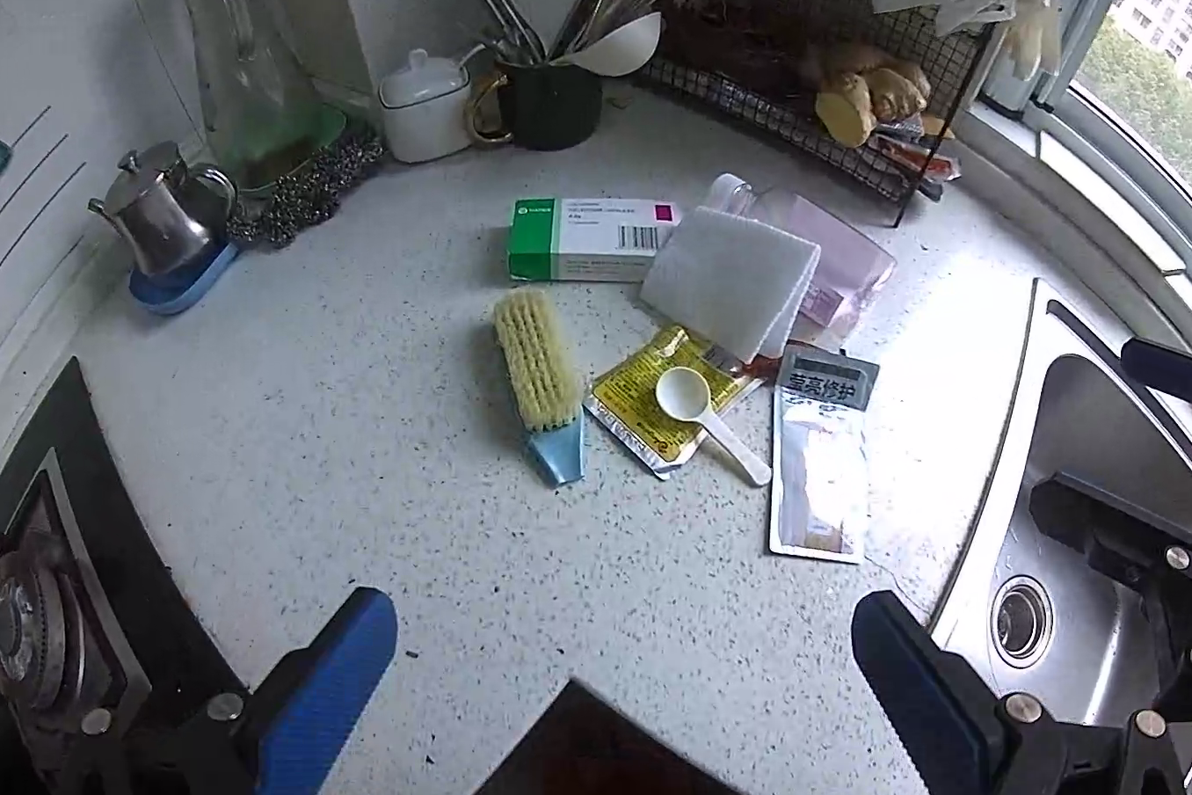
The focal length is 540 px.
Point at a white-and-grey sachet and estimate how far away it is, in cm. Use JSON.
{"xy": [823, 459], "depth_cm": 29.2}
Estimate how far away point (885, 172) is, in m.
0.353
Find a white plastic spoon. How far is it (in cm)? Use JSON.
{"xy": [704, 406], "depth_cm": 29.1}
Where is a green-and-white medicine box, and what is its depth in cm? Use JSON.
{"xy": [585, 242], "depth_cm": 31.9}
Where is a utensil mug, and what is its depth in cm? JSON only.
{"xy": [555, 99], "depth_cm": 34.5}
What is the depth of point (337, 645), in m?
0.081
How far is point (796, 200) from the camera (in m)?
0.325
